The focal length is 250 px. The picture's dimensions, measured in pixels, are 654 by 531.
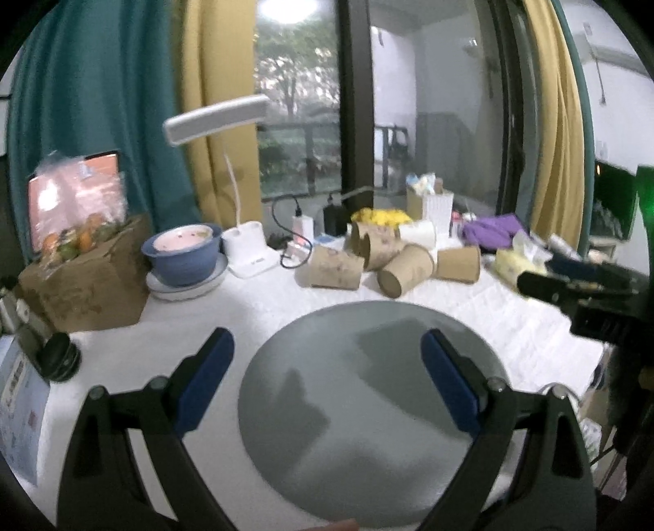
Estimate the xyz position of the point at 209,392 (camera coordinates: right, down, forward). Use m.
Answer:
(-0.045, 0.051, 0.081)

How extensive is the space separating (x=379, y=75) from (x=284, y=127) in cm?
31.4

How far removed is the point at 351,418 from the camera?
0.21m

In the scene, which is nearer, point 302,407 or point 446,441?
point 446,441

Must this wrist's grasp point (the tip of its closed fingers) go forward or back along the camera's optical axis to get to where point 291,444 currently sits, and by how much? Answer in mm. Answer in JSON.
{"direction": "forward", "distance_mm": 52}

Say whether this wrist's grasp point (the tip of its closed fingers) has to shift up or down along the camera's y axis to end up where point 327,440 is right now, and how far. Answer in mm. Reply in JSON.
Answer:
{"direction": "down", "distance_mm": 127}

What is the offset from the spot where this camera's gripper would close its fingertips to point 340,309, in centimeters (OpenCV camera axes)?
(2.4, 3.3, 23.8)

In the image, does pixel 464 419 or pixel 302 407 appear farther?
pixel 302 407

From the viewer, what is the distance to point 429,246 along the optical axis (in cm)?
52.8

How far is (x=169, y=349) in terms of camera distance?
28.2cm

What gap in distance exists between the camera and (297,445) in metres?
0.18

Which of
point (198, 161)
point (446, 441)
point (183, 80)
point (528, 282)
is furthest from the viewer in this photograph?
point (198, 161)

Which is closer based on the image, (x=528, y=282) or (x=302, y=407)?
(x=528, y=282)

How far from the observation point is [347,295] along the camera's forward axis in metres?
0.41

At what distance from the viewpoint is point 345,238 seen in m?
0.56

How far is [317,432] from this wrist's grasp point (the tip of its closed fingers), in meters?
0.14

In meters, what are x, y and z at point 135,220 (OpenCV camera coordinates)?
(-0.377, -0.086, 0.387)

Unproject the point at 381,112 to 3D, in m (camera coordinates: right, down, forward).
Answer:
(0.161, -0.430, 0.603)

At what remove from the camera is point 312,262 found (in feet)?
1.30

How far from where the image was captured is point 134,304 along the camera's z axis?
0.32m

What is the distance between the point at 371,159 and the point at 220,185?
39.2 cm

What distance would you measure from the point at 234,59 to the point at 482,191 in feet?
3.58

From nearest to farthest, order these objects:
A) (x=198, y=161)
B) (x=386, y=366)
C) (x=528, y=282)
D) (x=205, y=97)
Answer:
1. (x=528, y=282)
2. (x=386, y=366)
3. (x=205, y=97)
4. (x=198, y=161)

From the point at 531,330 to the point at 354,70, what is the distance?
0.67 m

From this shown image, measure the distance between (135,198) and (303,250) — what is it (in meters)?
0.40

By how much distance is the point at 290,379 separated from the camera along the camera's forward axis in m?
0.25

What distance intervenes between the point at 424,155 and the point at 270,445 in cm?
85.4
